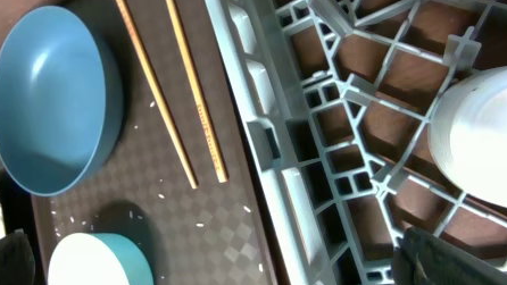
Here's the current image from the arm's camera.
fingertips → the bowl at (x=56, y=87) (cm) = 40.6
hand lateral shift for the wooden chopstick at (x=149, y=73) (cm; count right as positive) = -6.0
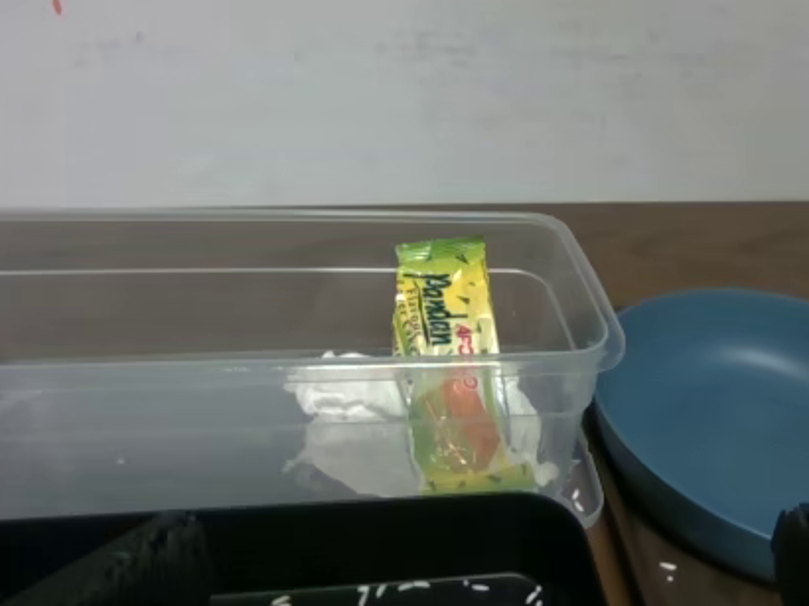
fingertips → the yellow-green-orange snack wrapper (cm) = 22.3
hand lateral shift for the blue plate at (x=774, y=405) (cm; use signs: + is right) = 16.8
